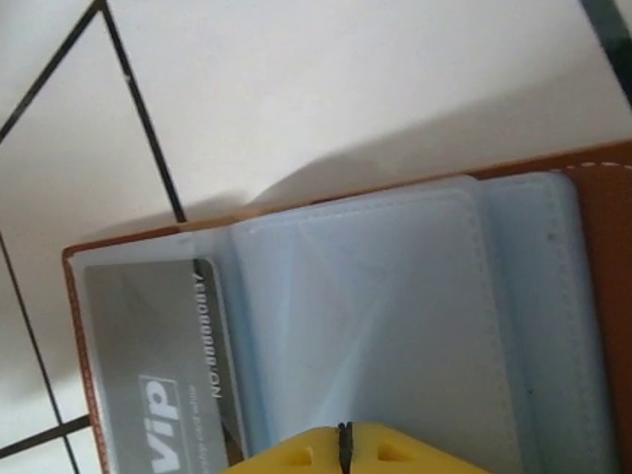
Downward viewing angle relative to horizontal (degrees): 50 deg
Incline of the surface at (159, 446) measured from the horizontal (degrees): 3 deg
